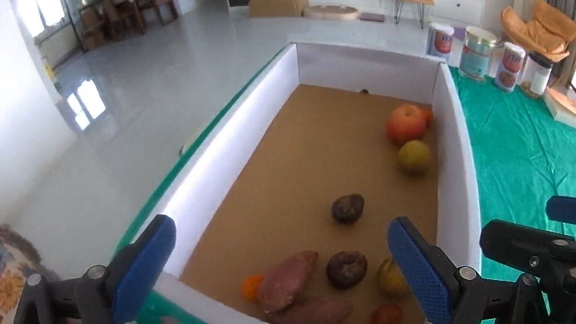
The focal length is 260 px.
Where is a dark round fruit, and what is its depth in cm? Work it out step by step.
Position in the image: (348, 208)
Opposite edges: (330, 208), (363, 208)
Size in pixels = 363 - 330 = 33 px
Physical size ~ 3.9 cm
Distance from the camera = focal length * physical size / size in pixels = 260 * 3.9 / 33 = 30.7 cm
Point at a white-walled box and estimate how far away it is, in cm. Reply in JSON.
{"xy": [456, 134], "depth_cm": 25.9}
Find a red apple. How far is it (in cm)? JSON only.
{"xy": [405, 123], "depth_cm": 34.1}
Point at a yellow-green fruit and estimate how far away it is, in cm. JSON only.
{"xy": [391, 278], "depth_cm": 21.2}
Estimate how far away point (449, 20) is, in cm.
205.4
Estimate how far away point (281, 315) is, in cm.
20.4
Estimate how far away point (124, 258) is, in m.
0.068
